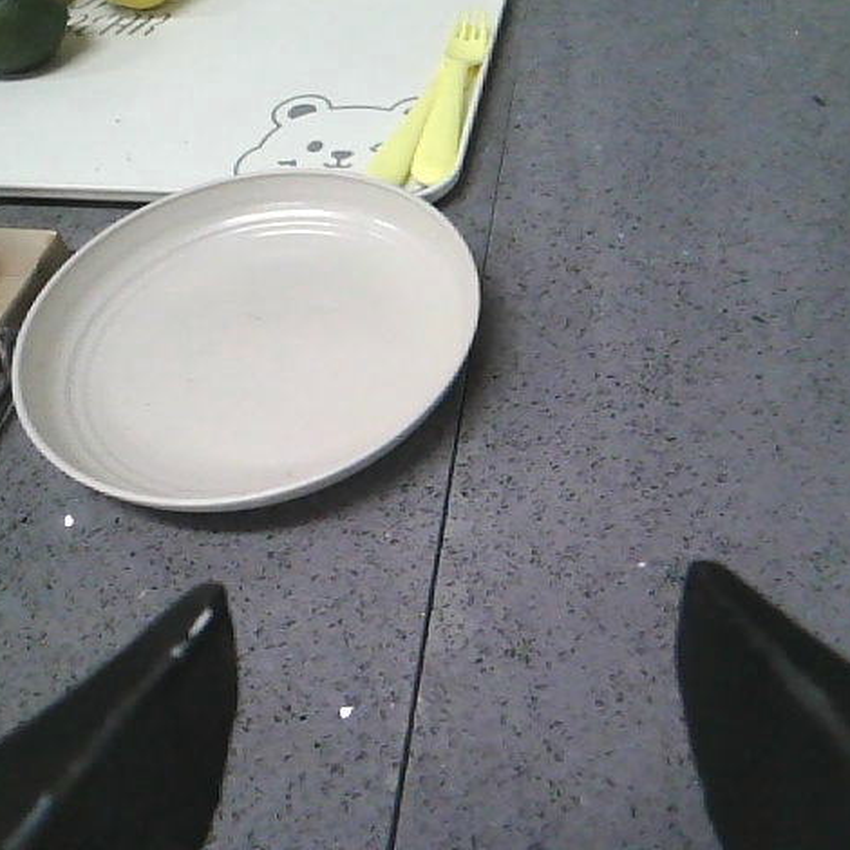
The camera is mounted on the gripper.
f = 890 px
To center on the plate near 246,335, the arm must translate left.
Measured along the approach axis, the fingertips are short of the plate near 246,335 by 29.3cm.
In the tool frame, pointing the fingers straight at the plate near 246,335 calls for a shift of 9.7cm to the left and 4.6cm down.
